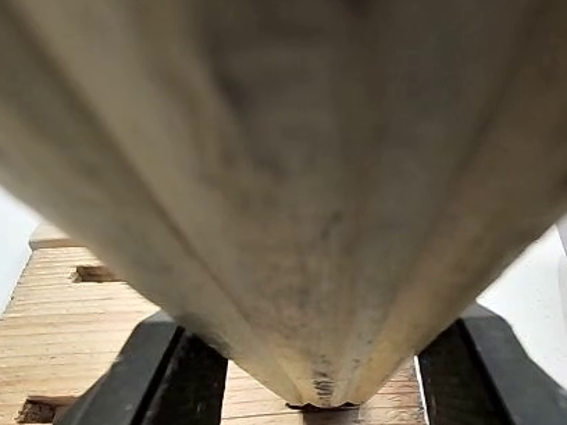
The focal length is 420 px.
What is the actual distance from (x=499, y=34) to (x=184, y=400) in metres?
0.064

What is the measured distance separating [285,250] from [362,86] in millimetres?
23

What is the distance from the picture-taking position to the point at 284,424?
0.478ft

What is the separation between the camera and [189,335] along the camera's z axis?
7.0cm

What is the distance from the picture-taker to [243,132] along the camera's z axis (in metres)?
0.038

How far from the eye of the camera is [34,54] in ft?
0.115

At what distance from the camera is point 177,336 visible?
69 millimetres

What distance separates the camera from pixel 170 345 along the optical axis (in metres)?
0.067

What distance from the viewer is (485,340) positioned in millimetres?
64

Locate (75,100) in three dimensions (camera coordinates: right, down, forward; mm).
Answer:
(-17, -9, 38)

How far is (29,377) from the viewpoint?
18.3 cm

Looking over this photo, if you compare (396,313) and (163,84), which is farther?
(396,313)

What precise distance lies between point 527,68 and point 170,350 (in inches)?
2.35

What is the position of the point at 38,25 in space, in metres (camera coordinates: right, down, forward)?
(-0.018, -0.013, 0.034)

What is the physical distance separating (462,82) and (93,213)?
0.126 feet

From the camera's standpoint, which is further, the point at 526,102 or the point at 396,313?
the point at 396,313

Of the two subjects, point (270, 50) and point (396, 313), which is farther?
point (396, 313)

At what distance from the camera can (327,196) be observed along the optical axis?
0.143 ft

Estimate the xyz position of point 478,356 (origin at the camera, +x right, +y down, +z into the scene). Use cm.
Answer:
(3.0, 2.2, 6.1)

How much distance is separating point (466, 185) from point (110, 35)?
0.108ft
